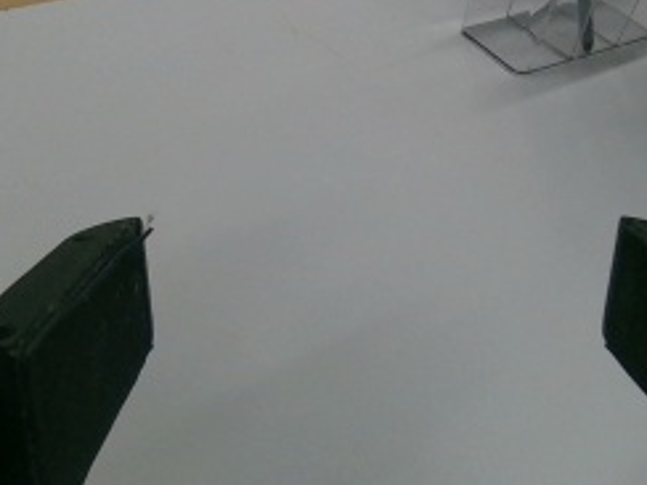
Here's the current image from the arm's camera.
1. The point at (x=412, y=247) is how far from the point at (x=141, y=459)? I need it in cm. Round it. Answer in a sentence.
From the point at (x=141, y=459) to the point at (x=412, y=247) it is 13 cm.
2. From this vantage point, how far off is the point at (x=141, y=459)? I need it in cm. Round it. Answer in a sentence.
Looking through the camera, the point at (x=141, y=459) is about 18 cm away.
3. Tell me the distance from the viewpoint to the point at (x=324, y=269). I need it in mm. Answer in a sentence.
The z-distance from the camera to the point at (x=324, y=269) is 234 mm.
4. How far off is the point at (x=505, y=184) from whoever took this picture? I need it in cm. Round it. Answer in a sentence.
The point at (x=505, y=184) lies at roughly 27 cm from the camera.
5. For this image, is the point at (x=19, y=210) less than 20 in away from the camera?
yes
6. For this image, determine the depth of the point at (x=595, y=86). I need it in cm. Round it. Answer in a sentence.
The point at (x=595, y=86) sits 34 cm from the camera.
